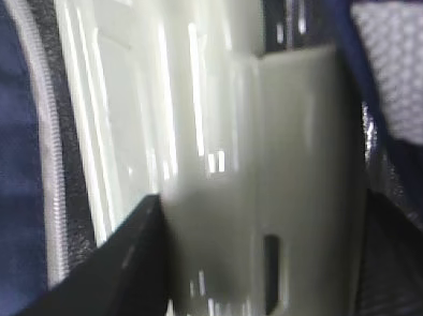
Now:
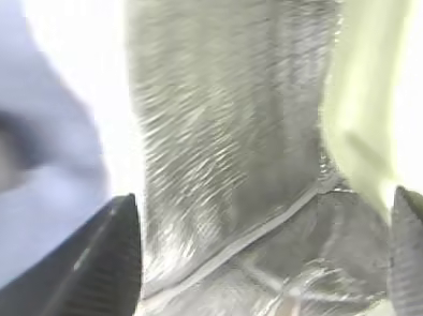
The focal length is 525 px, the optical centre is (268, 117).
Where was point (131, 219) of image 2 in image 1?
on the gripper
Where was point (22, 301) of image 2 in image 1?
on the gripper
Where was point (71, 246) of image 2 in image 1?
on the gripper
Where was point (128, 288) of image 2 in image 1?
on the gripper
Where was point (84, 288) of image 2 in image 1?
on the gripper
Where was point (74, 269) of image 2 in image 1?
on the gripper
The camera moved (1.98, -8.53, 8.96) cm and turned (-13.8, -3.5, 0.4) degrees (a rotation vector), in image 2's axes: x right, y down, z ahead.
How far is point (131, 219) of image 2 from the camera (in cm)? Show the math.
In image 1: it moves with the camera, so can't triangulate
Estimated depth: about 10.8 cm
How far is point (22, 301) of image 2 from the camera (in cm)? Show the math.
In image 1: it moves with the camera, so can't triangulate
Estimated depth: about 7.7 cm
